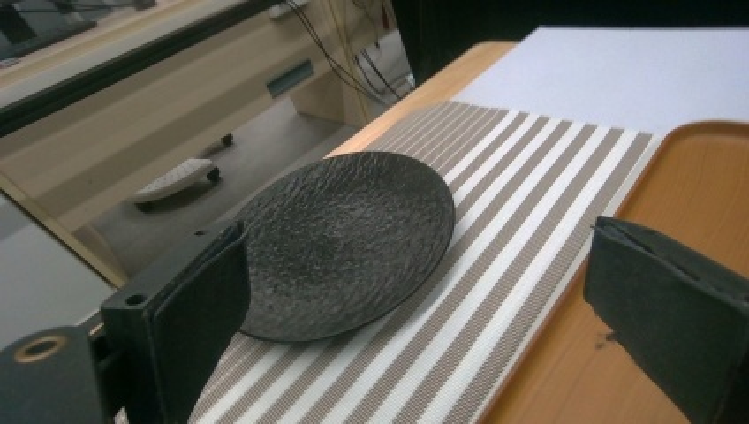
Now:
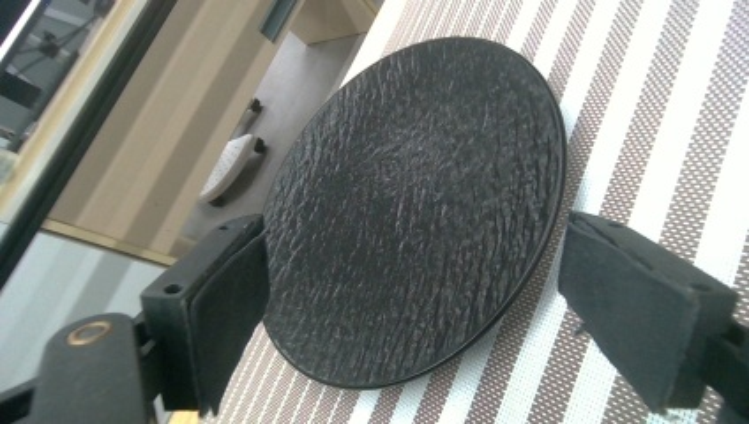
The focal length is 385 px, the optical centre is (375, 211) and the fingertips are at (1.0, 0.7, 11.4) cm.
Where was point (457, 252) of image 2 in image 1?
[368, 280]
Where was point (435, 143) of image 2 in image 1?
[379, 216]
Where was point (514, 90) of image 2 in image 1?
[436, 202]
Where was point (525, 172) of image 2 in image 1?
[424, 247]
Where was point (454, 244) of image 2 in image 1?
[368, 275]
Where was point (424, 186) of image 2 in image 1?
[362, 238]
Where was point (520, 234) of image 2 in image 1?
[408, 277]
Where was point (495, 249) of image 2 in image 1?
[391, 282]
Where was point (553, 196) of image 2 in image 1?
[433, 262]
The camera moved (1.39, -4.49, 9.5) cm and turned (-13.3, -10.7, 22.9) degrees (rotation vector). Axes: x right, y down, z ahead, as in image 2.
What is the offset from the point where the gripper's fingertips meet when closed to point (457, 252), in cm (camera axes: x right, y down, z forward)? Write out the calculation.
Match in image 1: (368, 280)
Lens distortion: small
With the camera's turn undone = (368, 280) rotated by (13.3, 10.7, -22.9) degrees = (448, 175)
Disparity in y = 175 - 252 = -77 px
Pixels from centre = 175 - 211 = -36 px
Depth = (focal length * move down - pixels from centre * move ahead) / disparity = (385 * (-4.49) - (-36) * 9.5) / (-77) = (-1728.65 - (-342)) / (-77) = -1386.65 / (-77) = 18.0 cm
Right of the camera = (x - centre x) * depth / focal length = (457 - 375) * 18.0 / 385 = 3.8 cm
Down from the camera = (y - centre y) * depth / focal length = (252 - 211) * 18.0 / 385 = 1.9 cm
Offset = (right, down, depth) - fingertips = (3.8, 1.9, 18.0) - (1.0, 0.7, 11.4) = (2.8, 1.2, 6.6) cm
Is that point where the fingertips would close? no
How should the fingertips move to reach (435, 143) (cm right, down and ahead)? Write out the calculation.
Match in image 1: (379, 216)
Lens distortion: small
With the camera's turn undone = (379, 216) rotated by (13.3, 10.7, -22.9) degrees = (435, 110)
Disparity in y = 110 - 143 = -33 px
Pixels from centre = 110 - 211 = -101 px
Depth = (focal length * move down - pixels from centre * move ahead) / disparity = (385 * (-4.49) - (-101) * 9.5) / (-33) = (-1728.65 - (-959.5)) / (-33) = -769.15 / (-33) = 23.3 cm
Right of the camera = (x - centre x) * depth / focal length = (435 - 375) * 23.3 / 385 = 3.6 cm
Down from the camera = (y - centre y) * depth / focal length = (143 - 211) * 23.3 / 385 = -4.1 cm
Offset = (right, down, depth) - fingertips = (3.6, -4.1, 23.3) - (1.0, 0.7, 11.4) = (2.6, -4.8, 11.9) cm
Is that point where the fingertips would close? no
